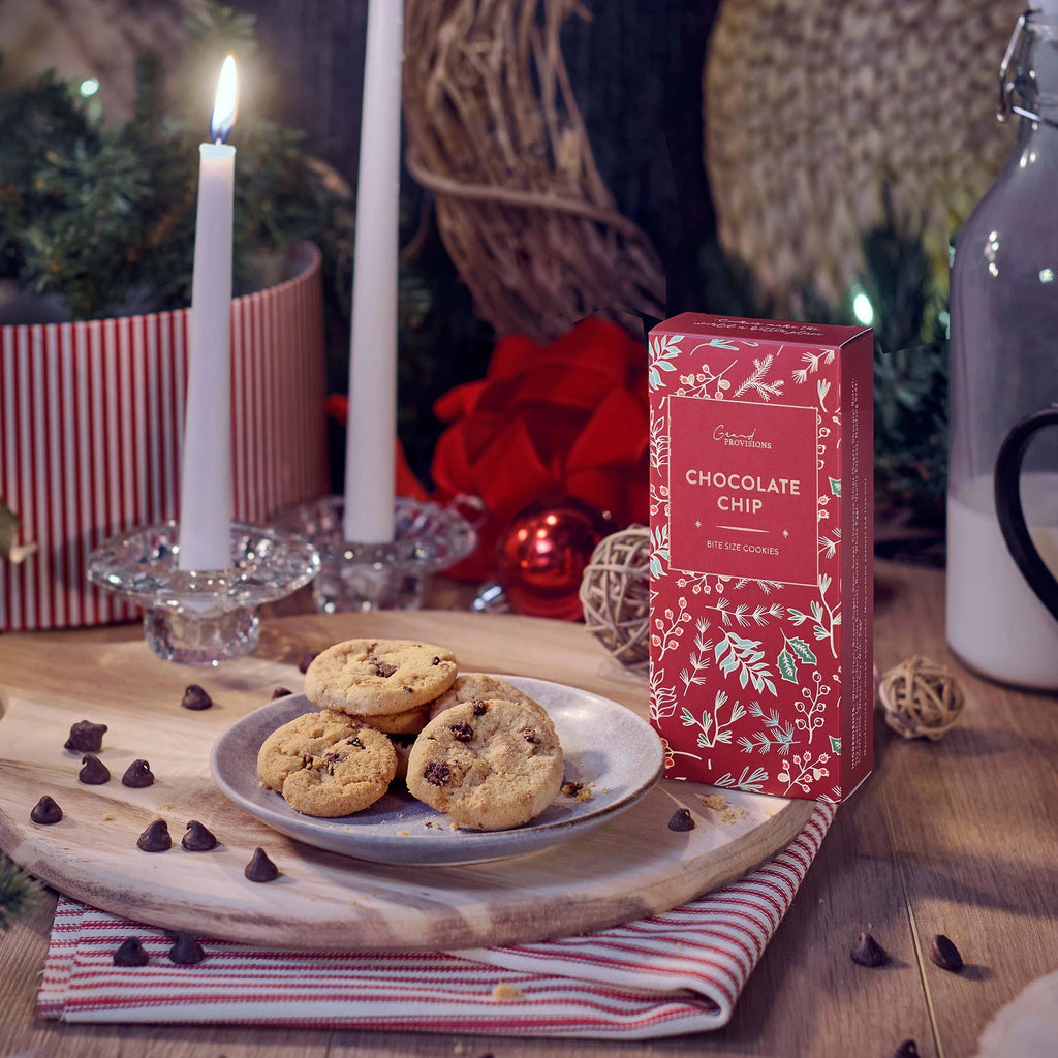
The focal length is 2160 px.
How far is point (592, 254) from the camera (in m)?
1.07
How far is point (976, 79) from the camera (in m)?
0.99
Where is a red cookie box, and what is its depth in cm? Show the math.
Position in the image: (764, 555)
Edge pixels: (755, 321), (768, 791)
Size in pixels = sqrt((768 - 755)^2 + (791 - 321)^2) = 470 px
Real size ≈ 16.8 cm
Distance = focal length * real size / size in pixels = 2160 * 16.8 / 470 = 77.2 cm
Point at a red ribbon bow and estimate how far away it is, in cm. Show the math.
Position in the image: (549, 431)
Edge pixels: (441, 500), (645, 365)
Size in pixels = sqrt((645 - 441)^2 + (500 - 365)^2) = 245 px
Real size ≈ 11.5 cm
Distance = focal length * real size / size in pixels = 2160 * 11.5 / 245 = 101.4 cm
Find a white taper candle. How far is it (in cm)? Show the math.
Position in the image: (212, 351)
Edge pixels: (204, 567), (228, 59)
Size in pixels = sqrt((228 - 204)^2 + (567 - 59)^2) = 509 px
Real size ≈ 21.0 cm
Distance = focal length * real size / size in pixels = 2160 * 21.0 / 509 = 89.1 cm
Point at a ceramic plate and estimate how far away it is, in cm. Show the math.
Position in the image: (404, 819)
Edge pixels: (236, 803), (661, 765)
Size in pixels = sqrt((661 - 236)^2 + (803 - 765)^2) = 427 px
Real size ≈ 15.1 cm
Distance = focal length * real size / size in pixels = 2160 * 15.1 / 427 = 76.4 cm
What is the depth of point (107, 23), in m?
1.12
